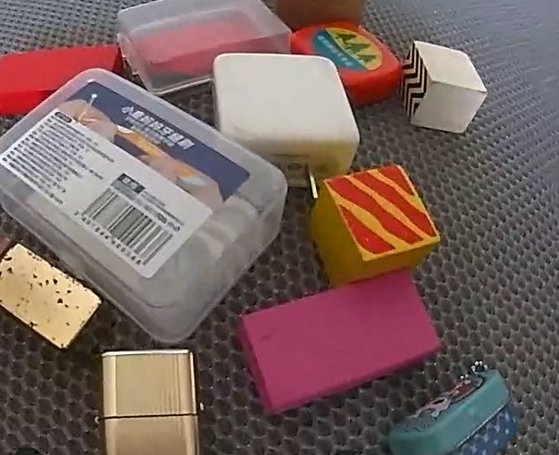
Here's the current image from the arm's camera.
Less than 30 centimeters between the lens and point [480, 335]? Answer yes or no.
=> Yes
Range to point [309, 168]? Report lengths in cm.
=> 19.7 centimeters
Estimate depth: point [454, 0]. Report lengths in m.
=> 0.324 meters
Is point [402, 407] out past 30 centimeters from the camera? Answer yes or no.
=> No
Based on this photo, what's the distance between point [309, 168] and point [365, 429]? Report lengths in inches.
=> 4.2 inches
